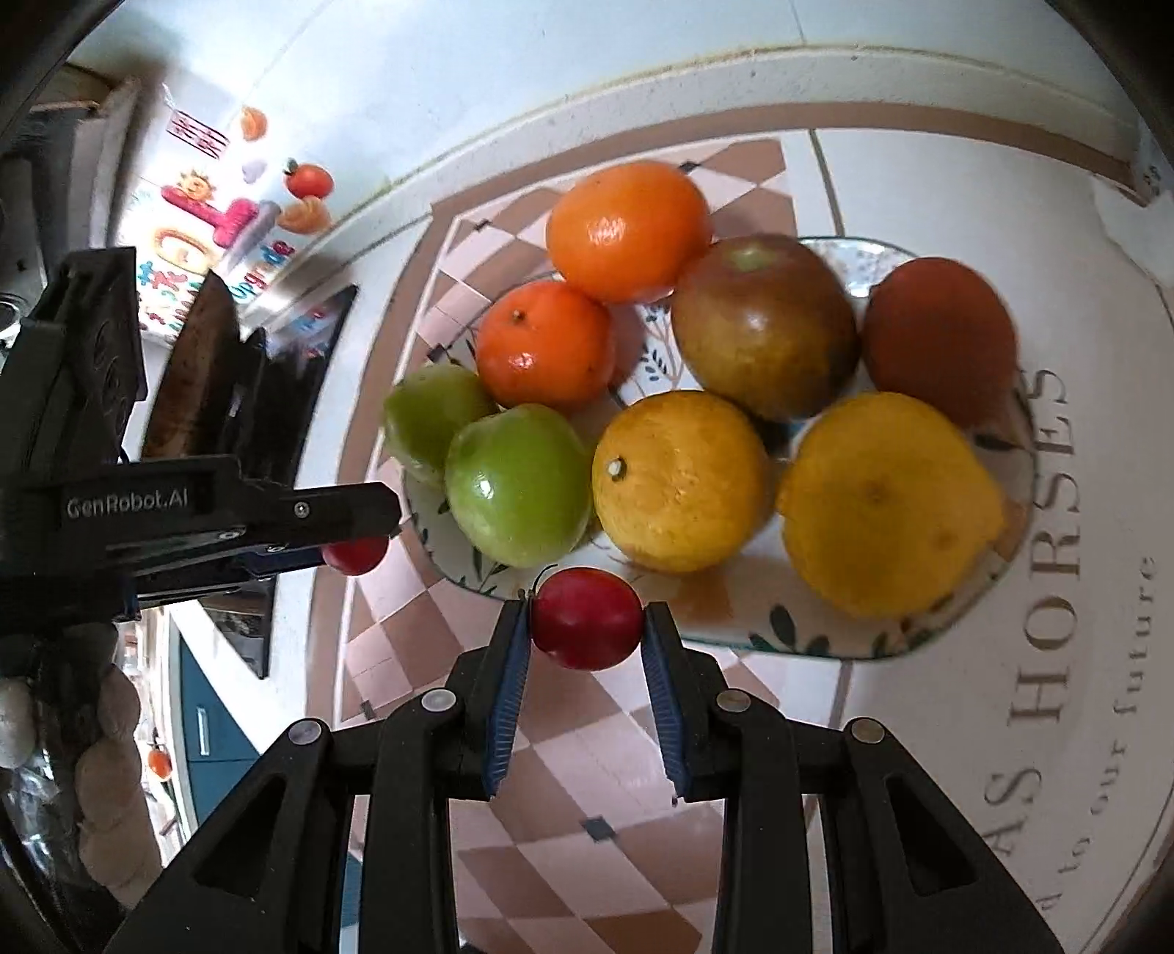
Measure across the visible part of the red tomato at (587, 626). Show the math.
True size ≈ 2.8 cm
Endpoints: (587, 568), (587, 670)
Size in pixels = 670 - 568 = 102 px
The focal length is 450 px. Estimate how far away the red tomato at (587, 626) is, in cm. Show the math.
Depth = focal length · true size / size in pixels = 450 · 2.8 / 102 = 12.4 cm
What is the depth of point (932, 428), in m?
0.085
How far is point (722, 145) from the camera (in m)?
0.211
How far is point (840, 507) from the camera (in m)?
0.094
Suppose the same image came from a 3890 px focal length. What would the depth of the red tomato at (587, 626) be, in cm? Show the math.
Depth = focal length · true size / size in pixels = 3890 · 2.8 / 102 = 106.8 cm
